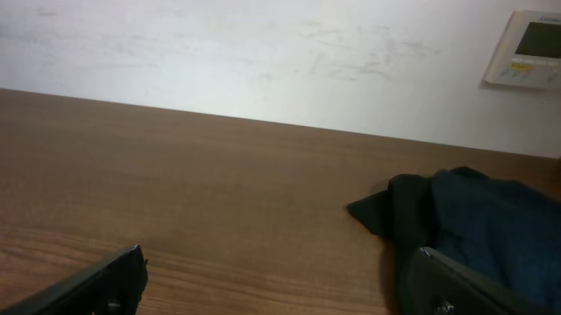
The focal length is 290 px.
Question: From the wrist camera view, is the dark garment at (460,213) on the gripper's left side? (yes/no)
Answer: No.

Question: how far forward along the gripper's axis is the dark garment relative to the finger tips
(in centimeters) Round it. Just the number.
Answer: 18

